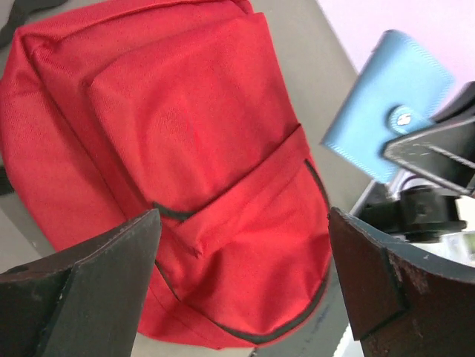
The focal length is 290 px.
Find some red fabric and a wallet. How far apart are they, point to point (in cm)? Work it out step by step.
Red fabric: at (139, 103), depth ≈ 23.2 cm
Wallet: at (401, 85), depth ≈ 22.8 cm
Difference across the image ≈ 21.0 cm
Depth difference = 23.2 - 22.8 = 0.4 cm
Total distance = √(difference across the image² + depth difference²) = √(21.0² + 0.4²) = 21.0 cm
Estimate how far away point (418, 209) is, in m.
0.442
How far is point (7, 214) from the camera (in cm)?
25.7
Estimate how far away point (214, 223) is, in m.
0.271
